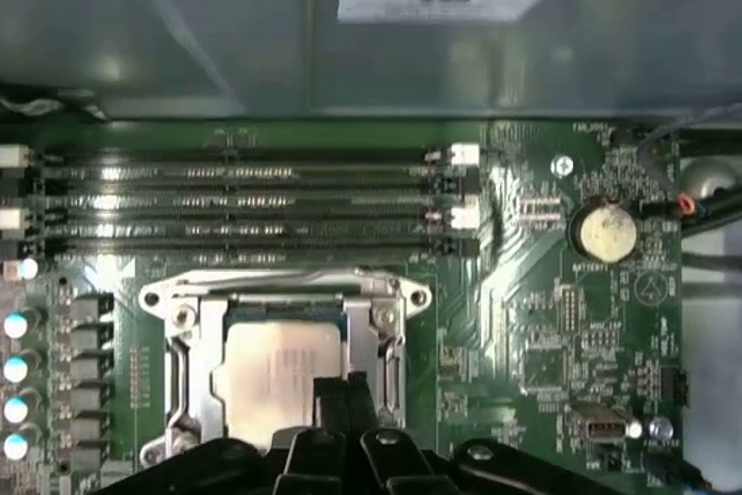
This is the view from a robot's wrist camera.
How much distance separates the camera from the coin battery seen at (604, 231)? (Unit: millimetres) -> 186 mm
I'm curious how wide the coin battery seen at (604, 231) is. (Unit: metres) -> 0.024 m
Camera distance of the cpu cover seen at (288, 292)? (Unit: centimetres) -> 18.6 cm
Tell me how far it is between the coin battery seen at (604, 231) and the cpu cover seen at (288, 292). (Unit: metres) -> 0.112 m
